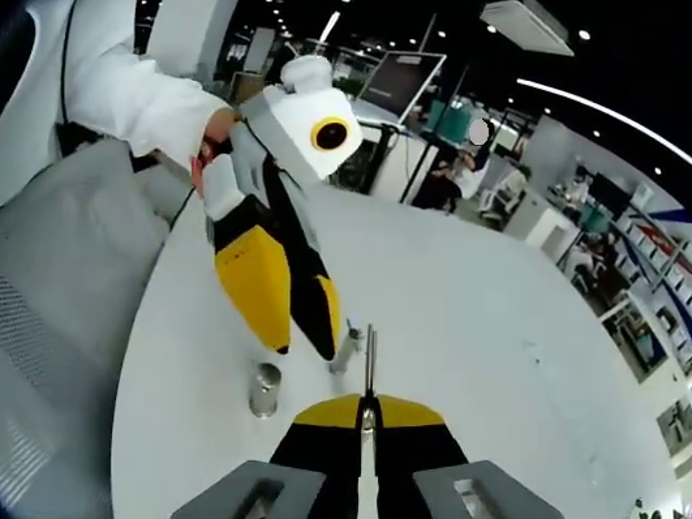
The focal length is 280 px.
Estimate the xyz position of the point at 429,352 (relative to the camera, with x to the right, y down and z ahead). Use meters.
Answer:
(0.106, 0.118, 0.326)

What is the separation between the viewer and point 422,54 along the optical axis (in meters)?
0.62

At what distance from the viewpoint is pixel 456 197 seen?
7.754 ft

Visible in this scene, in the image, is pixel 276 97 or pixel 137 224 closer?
pixel 276 97

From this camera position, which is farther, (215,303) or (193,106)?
(215,303)

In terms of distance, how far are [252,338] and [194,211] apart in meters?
0.26

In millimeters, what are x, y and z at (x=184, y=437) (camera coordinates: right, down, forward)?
(-134, 142, 161)

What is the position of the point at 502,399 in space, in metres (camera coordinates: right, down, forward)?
(0.210, 0.186, 0.292)

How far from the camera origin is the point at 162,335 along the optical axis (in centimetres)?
22.5

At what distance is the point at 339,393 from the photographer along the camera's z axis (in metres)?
0.25

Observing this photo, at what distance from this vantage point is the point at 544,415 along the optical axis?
0.28 m

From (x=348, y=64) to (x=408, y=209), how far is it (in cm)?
487.8

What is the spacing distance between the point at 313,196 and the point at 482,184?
248.9 cm

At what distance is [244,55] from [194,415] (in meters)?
5.27

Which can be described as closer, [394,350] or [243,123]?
[243,123]

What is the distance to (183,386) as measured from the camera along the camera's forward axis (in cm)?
19.6

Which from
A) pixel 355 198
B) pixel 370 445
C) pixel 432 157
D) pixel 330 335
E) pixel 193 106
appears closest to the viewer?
pixel 330 335

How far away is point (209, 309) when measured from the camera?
27.3 centimetres

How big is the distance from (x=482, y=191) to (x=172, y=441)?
2.80 m

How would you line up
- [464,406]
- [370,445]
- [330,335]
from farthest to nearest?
[464,406] > [370,445] > [330,335]

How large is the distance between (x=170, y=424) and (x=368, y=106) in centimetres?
90.3

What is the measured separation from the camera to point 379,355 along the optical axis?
0.986ft

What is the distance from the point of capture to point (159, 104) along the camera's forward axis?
17.8cm
